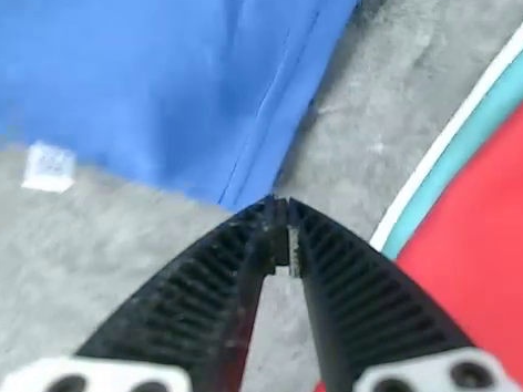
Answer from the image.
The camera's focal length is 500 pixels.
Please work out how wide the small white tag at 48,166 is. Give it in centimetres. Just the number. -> 2.0
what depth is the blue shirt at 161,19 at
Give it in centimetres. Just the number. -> 18.4
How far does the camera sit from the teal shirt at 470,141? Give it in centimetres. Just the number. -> 17.7
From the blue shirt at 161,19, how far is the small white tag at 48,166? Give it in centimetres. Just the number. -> 7.8
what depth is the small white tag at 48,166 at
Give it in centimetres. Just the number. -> 20.4
